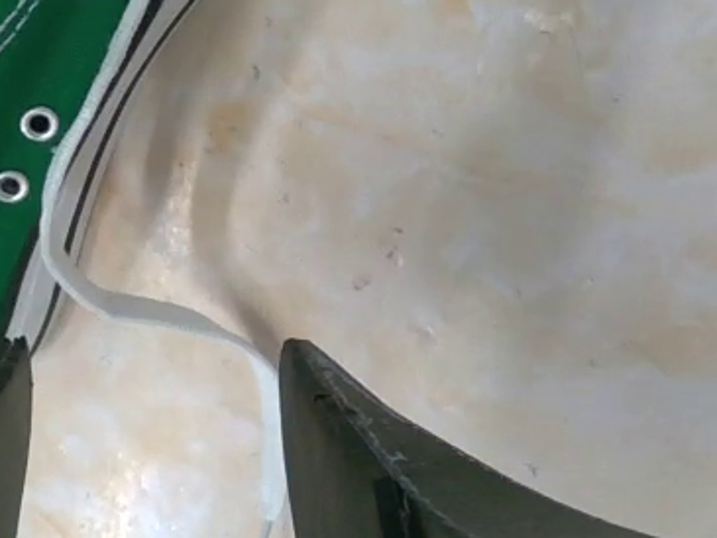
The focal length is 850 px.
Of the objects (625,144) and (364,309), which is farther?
(364,309)

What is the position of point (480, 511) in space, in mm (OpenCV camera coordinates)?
(10, 22, 81)

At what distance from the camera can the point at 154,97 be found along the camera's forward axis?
0.691 ft

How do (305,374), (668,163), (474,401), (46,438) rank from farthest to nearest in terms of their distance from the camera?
(46,438) > (474,401) > (668,163) > (305,374)

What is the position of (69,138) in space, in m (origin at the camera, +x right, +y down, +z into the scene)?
(-0.063, -0.029, 0.177)

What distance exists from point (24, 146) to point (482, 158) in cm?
9.9

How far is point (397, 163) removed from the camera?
0.637ft

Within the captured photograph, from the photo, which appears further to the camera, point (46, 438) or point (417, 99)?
point (46, 438)

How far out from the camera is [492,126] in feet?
0.610

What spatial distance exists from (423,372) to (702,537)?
0.209 feet

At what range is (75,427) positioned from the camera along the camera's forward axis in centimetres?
24.9

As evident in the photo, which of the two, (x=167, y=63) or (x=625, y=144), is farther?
(x=167, y=63)

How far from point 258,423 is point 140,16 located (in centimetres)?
11.1

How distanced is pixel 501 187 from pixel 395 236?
0.085 feet

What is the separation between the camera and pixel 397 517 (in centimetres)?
8.1

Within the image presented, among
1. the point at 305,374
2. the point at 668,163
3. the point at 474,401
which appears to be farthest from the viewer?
the point at 474,401

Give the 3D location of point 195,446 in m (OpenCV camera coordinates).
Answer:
(-0.045, 0.049, 0.234)

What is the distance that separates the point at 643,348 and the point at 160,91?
12.4cm

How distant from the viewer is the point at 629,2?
0.172 meters

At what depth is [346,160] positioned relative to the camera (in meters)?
0.198

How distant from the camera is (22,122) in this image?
174 mm

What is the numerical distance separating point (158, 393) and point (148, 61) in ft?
0.304

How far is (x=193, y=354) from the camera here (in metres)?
0.227
